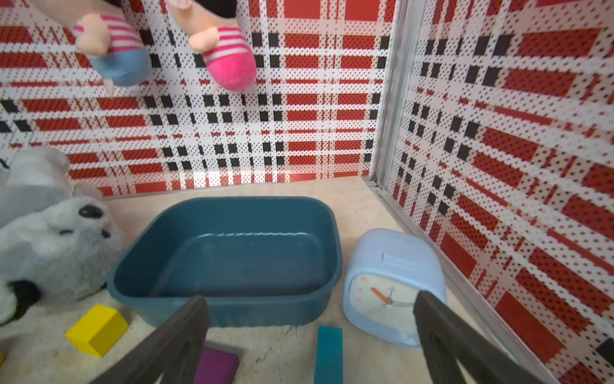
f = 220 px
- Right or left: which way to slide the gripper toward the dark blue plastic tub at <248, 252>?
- left
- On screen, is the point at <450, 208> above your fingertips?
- yes
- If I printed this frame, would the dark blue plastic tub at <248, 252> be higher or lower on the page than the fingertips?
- higher
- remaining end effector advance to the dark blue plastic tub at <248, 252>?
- 18.5 centimetres
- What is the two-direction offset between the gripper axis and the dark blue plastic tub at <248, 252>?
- left 9.3 centimetres, then down 13.5 centimetres
